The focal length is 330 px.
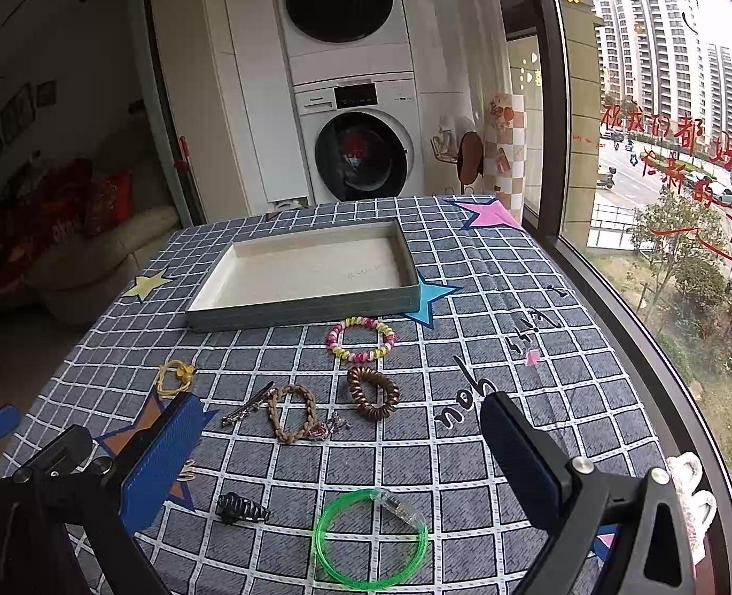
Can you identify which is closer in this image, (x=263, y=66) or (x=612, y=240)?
(x=612, y=240)

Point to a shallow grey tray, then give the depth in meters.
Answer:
[296,308], 0.369 meters

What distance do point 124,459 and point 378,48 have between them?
1697 mm

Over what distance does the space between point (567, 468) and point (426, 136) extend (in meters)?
1.674

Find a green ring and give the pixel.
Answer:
(371,538)

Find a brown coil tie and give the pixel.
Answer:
(373, 392)

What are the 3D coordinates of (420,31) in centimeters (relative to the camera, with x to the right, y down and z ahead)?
(29.5, -127.8, 118.9)

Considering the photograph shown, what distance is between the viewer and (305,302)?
1.198 feet

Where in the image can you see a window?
(663, 147)

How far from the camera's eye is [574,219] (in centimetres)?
119.8

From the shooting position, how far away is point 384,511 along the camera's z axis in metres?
0.200

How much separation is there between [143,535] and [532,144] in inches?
62.84

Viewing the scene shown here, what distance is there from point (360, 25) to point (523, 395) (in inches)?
64.50

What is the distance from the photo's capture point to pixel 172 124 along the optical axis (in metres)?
1.153

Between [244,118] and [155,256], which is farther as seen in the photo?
[244,118]

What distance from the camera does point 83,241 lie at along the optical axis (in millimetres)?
1256

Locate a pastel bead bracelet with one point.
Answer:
[361, 339]

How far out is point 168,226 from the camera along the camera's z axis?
4.386ft

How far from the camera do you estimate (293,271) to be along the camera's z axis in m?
0.485

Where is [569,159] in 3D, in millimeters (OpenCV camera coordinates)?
(850, -563, 1078)

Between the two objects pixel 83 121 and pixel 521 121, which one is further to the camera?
pixel 83 121

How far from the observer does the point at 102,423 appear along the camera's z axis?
10.46 inches
